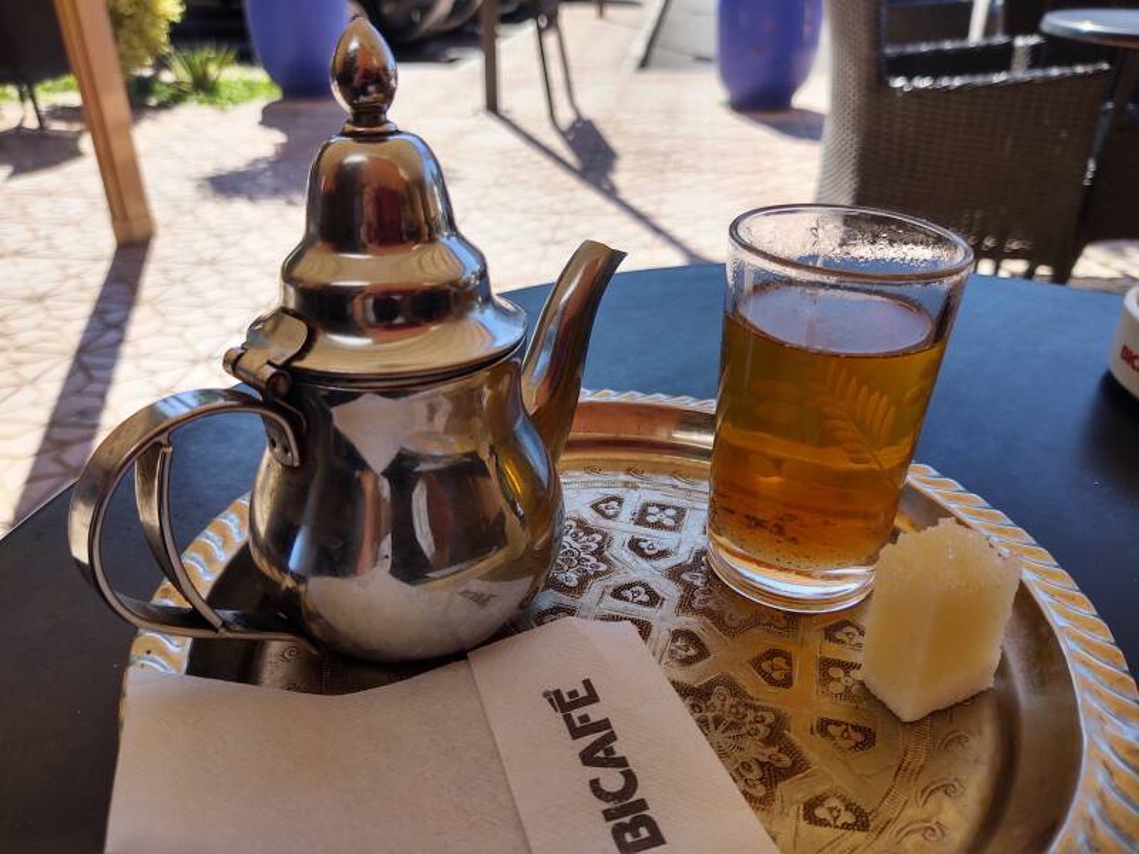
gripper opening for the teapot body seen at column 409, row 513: 7 centimetres
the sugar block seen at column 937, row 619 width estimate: 3 centimetres
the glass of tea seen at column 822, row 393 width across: 6 centimetres
